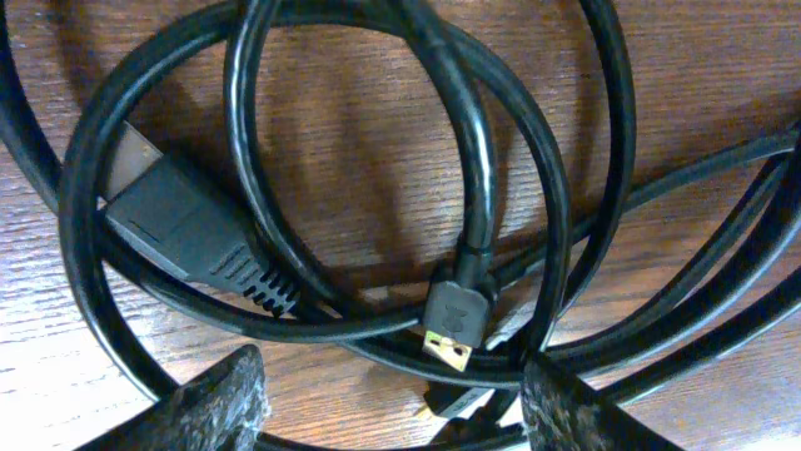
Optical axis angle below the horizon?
66°
